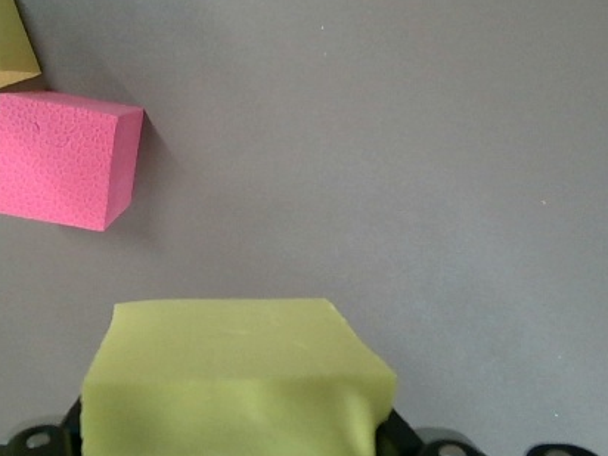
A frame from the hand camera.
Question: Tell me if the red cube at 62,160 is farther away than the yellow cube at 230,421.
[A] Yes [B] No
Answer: [A]

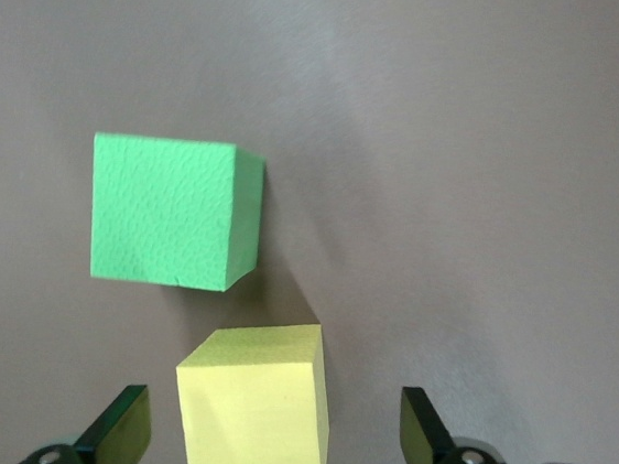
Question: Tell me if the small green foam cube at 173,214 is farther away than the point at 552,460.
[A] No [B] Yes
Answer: [A]

